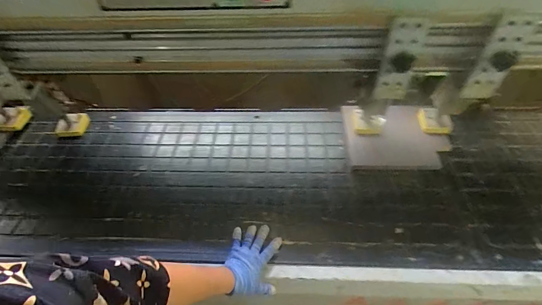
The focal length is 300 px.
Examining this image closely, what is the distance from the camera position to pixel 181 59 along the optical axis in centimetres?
83.0

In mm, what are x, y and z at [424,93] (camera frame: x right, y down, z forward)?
(553, -212, 1076)

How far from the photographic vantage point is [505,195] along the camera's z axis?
2.518ft

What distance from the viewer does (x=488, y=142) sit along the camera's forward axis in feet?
3.02

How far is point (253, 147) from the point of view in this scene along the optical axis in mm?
957

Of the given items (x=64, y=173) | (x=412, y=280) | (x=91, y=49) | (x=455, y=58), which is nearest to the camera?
(x=412, y=280)

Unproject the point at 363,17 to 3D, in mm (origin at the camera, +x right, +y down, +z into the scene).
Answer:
(217, -317, 704)

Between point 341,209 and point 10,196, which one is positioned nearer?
point 341,209

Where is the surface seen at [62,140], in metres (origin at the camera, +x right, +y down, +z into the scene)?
(-0.755, -0.043, 1.085)

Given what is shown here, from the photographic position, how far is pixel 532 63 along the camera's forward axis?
27.04 inches

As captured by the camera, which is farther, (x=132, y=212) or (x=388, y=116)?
(x=388, y=116)

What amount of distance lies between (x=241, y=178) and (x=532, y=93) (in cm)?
207.6

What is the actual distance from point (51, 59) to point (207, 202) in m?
0.66

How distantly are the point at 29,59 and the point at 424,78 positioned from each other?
4.171 ft

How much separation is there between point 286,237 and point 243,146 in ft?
1.19

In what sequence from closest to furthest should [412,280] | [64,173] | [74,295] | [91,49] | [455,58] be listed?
[74,295] → [412,280] → [455,58] → [91,49] → [64,173]

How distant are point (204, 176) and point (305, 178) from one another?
0.30 metres

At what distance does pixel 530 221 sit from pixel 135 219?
98.2cm

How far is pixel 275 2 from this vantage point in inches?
29.54

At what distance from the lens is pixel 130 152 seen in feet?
3.33

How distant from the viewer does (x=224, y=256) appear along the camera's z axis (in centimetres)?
68.9

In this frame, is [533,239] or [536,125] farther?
[536,125]

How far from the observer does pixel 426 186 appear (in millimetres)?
803
